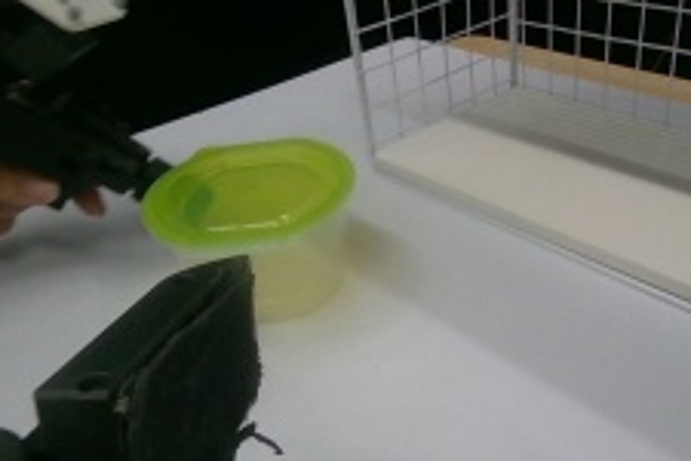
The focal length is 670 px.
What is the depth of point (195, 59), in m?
0.891
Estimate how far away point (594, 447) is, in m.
0.264
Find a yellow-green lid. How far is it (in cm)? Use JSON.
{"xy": [247, 195], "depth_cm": 36.4}
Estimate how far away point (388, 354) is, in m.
0.317
